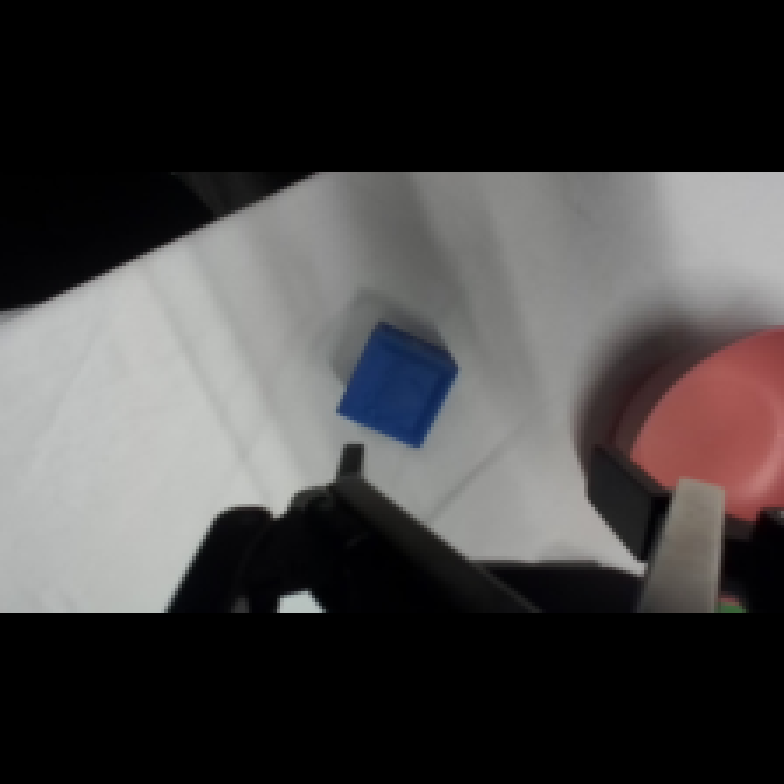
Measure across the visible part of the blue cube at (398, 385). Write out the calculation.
Physical span ≈ 5.6 cm
Edges: (357, 367), (443, 405)
Span in pixels = sqrt((443 - 357)^2 + (405 - 367)^2) = 94 px
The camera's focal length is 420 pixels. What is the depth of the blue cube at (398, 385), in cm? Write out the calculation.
Distance from the camera = focal length * physical span / span in pixels = 420 * 5.6 / 94 = 25.0 cm
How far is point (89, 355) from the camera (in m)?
0.304
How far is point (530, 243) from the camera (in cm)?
27.6
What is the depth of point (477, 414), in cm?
30.5
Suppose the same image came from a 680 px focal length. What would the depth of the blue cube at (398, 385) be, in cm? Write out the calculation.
Distance from the camera = focal length * physical span / span in pixels = 680 * 5.6 / 94 = 40.5 cm
